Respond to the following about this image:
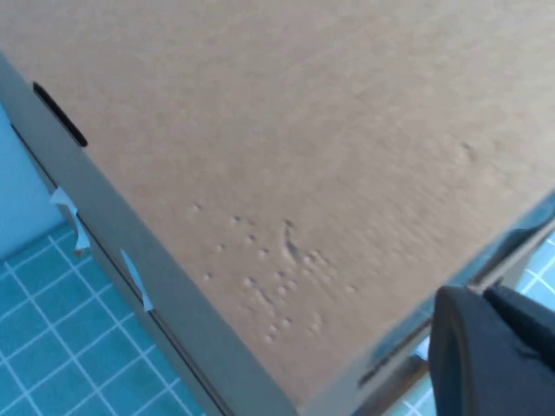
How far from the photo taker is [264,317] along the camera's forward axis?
0.636 ft

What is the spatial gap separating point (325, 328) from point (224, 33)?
165 millimetres

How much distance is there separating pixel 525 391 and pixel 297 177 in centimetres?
16.0

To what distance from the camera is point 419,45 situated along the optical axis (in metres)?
0.273

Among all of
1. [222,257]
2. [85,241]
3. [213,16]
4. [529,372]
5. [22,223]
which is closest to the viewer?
[529,372]

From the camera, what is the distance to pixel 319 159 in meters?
0.233

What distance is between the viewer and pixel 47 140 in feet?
0.997

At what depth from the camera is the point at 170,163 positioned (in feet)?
0.755

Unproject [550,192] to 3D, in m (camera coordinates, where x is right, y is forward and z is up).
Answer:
(0.119, 0.227, 0.010)

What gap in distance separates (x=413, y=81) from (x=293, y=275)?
122 mm

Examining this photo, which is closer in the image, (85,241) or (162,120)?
(162,120)

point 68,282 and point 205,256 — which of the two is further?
point 68,282

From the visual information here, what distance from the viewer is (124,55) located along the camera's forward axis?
0.265m

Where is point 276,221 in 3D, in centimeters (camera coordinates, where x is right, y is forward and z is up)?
(0.2, 21.5, -0.3)

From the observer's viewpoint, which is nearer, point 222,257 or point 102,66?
point 222,257

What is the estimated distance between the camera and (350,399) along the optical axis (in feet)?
0.754

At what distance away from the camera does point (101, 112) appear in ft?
0.804

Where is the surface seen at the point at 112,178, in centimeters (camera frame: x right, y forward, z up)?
(-6.9, 22.7, 1.6)

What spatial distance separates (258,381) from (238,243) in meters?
0.054

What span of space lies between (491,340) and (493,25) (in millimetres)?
242

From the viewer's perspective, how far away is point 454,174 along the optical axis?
231 mm

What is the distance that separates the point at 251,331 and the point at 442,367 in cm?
9.4

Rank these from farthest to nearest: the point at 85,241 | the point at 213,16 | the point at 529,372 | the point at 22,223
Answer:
the point at 22,223, the point at 85,241, the point at 213,16, the point at 529,372
